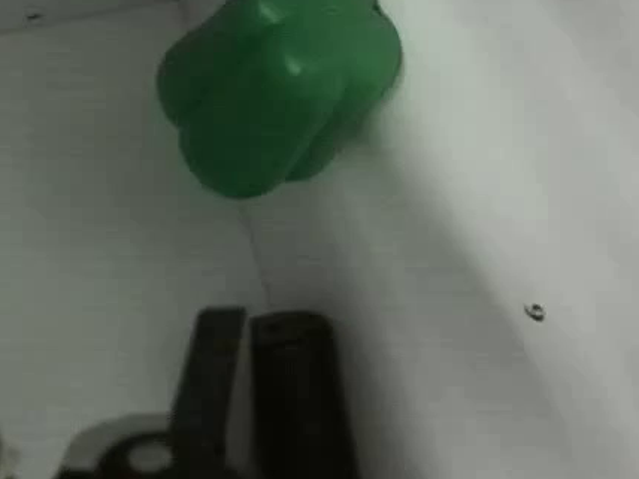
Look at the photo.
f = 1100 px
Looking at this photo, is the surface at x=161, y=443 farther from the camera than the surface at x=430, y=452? No
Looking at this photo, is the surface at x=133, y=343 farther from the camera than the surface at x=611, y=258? Yes
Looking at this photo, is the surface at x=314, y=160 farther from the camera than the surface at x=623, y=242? Yes
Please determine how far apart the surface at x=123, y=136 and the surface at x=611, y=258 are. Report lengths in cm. Straight line: 17.9 cm.
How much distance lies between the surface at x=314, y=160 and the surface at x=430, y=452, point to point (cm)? About 9.0 cm, straight-line.
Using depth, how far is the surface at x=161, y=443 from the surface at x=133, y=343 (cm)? My estimate is 23.5 cm.
